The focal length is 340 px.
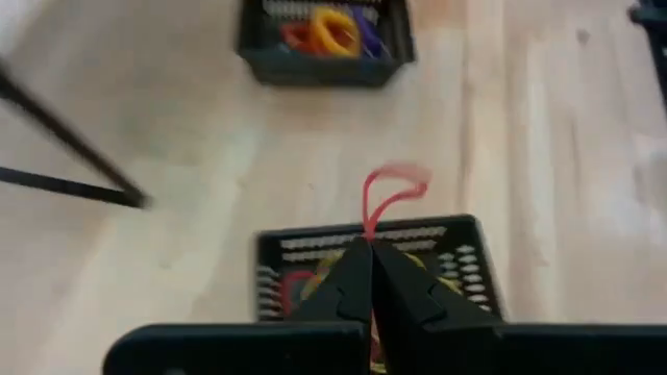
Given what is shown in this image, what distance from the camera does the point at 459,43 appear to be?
1.260 ft

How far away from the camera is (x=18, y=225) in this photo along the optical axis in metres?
0.26

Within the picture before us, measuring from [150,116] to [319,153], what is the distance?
15.8 cm

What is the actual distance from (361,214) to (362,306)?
22.8 centimetres

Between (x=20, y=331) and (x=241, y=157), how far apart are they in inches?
7.69

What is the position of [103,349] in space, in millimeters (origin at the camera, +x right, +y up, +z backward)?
(-161, -110, -231)

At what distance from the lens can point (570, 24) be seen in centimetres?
41.9

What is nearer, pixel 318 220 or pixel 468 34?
pixel 318 220

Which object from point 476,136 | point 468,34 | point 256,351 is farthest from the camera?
point 468,34

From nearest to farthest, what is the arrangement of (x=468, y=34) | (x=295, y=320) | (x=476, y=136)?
(x=295, y=320), (x=476, y=136), (x=468, y=34)

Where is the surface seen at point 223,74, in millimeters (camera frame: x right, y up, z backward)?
(-111, 115, -332)

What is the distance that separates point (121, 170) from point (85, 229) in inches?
2.15

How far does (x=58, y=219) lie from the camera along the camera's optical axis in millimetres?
261

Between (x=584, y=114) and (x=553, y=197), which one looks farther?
(x=584, y=114)

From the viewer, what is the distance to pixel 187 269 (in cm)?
25.8

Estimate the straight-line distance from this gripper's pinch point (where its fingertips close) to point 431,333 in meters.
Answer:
0.06

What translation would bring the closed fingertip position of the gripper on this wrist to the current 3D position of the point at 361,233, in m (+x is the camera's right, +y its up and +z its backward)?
(0.007, -0.010, -0.120)

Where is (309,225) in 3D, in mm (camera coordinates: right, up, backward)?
(-23, -29, -282)

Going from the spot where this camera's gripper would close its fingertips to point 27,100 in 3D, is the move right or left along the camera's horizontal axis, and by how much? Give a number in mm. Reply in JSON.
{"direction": "left", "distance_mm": 147}

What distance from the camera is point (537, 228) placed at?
0.30 m

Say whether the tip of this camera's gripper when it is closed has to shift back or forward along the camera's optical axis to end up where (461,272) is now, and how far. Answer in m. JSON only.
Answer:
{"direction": "forward", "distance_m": 0.136}

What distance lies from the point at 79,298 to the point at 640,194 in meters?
0.50

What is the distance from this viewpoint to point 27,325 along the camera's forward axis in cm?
23.1

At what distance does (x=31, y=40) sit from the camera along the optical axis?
0.32 m

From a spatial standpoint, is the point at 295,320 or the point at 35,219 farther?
the point at 35,219

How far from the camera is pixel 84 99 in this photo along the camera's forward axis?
0.30 metres

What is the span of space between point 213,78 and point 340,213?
0.18 m
